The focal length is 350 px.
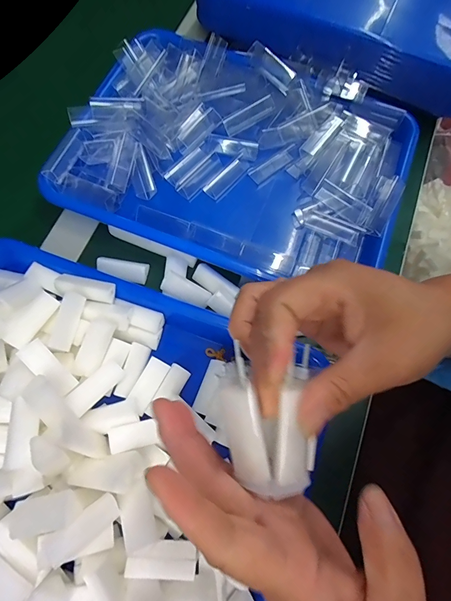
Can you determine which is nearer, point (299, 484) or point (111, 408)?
point (299, 484)

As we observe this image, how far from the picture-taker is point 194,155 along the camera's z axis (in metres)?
0.376

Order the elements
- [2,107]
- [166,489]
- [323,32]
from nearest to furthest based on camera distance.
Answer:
[166,489], [323,32], [2,107]

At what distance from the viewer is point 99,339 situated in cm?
27.7

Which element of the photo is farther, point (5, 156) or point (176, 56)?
point (5, 156)

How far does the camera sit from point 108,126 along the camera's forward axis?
0.350 metres

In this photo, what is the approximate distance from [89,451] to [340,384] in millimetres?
187

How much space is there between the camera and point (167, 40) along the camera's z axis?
15.04 inches

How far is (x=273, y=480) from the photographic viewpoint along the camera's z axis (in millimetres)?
167

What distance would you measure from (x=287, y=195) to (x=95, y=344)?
24.4 centimetres

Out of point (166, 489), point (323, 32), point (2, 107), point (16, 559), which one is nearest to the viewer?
point (166, 489)

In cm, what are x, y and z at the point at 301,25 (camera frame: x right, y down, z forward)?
(7.9, -28.5, 35.8)

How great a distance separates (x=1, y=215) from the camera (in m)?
0.694

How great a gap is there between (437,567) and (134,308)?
0.264 m

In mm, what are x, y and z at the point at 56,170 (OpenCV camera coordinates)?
(-164, -126, 334)

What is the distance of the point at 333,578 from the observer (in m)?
0.141

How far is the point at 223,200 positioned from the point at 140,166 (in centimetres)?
9.0

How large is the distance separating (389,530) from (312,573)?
0.036 metres

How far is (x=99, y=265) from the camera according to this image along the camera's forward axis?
0.319 meters

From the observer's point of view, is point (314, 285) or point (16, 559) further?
point (16, 559)

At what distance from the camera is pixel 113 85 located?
0.370 metres

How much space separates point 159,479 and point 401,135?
39.7 cm

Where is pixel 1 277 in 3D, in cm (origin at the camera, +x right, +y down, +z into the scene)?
(-19.9, -2.1, 30.7)
